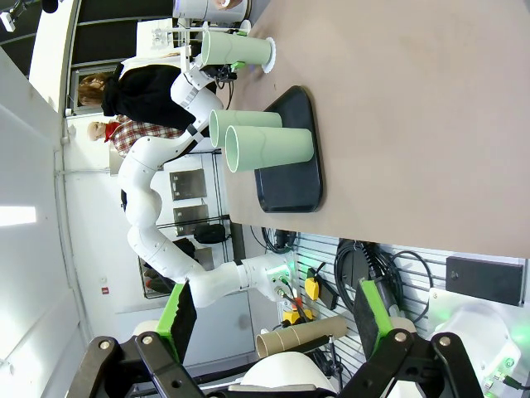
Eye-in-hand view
<question>What's the actual width across the cup at (252, 148)? Roughly is fine.</question>
<answer>~0.07 metres</answer>
<question>Need to know how long the cup at (252, 148) is before moving on. Roughly is fine.</question>
<answer>~0.17 metres</answer>
<question>What's the z-distance of the cup at (252, 148) from the camera? Roughly is fine.</question>
<answer>~0.51 metres</answer>
